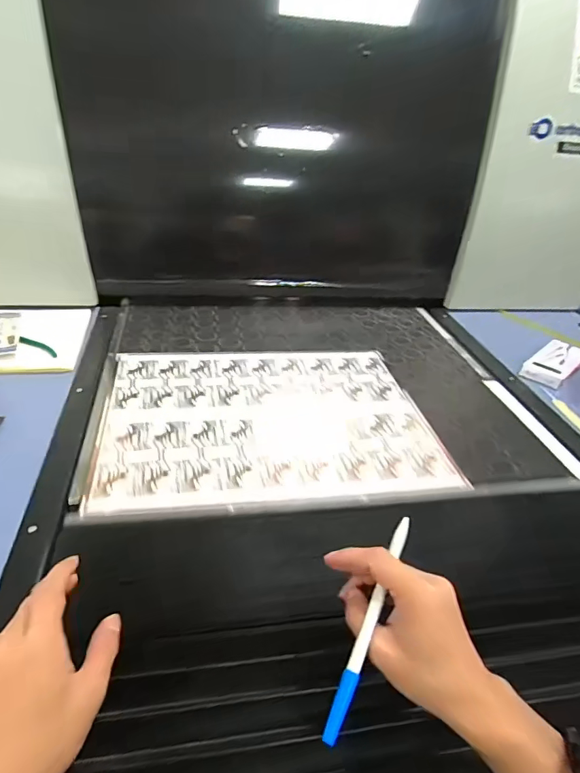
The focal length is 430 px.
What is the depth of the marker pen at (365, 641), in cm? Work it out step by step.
Edges: (404, 517), (327, 746)
Real span parallel to the image plane ≈ 17.9 cm
Span in the image = √((404 − 327)² + (746 − 517)²) = 242 px
Depth = focal length × real span / span in the image = 430 × 17.9 / 242 = 31.8 cm
